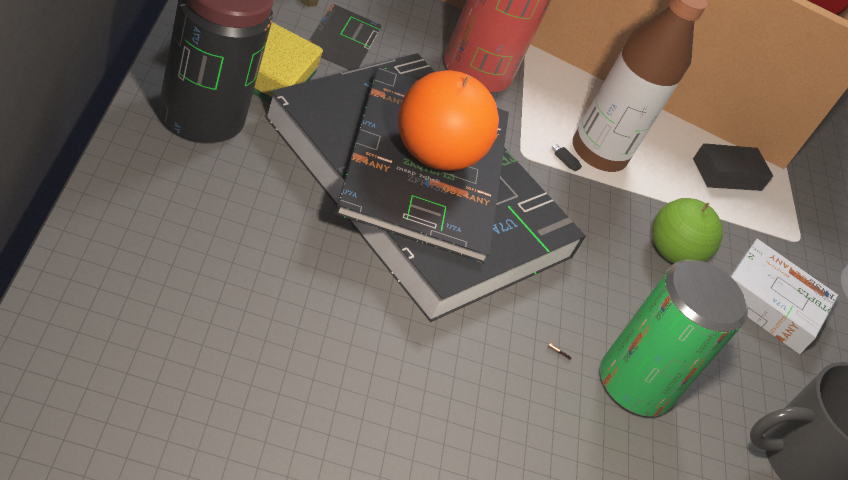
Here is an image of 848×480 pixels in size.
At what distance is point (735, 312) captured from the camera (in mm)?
791

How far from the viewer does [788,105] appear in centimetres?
109.8

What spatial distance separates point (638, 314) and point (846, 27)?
39.8cm

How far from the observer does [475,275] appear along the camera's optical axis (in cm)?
86.4

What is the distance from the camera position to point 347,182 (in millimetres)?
872

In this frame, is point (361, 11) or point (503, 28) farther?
point (361, 11)

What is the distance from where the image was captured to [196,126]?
2.915ft

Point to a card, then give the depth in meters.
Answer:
[345, 37], 1.061 meters

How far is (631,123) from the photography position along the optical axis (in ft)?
3.30

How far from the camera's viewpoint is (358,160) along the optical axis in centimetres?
89.3

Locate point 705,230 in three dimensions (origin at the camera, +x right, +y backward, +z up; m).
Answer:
(0.245, -0.956, 0.008)

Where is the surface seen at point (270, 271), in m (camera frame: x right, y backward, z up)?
(-0.118, -0.842, -0.024)

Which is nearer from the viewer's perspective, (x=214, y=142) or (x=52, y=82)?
(x=52, y=82)

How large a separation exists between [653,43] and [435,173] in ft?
0.74

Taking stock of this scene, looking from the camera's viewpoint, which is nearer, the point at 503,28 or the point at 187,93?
the point at 187,93

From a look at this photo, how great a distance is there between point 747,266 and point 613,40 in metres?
0.28

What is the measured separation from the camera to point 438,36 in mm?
1111

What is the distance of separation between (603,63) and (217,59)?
45.8 centimetres
